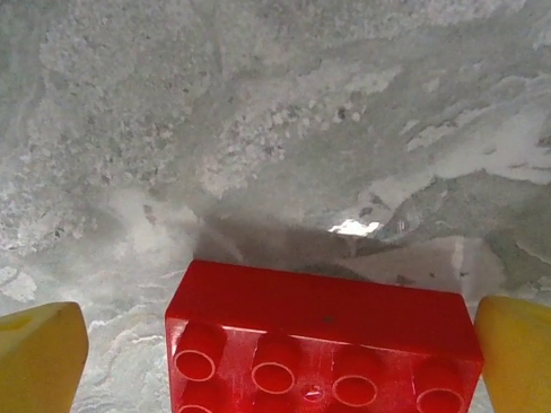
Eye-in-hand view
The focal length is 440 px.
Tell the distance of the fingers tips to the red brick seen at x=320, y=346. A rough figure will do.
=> 1 centimeter
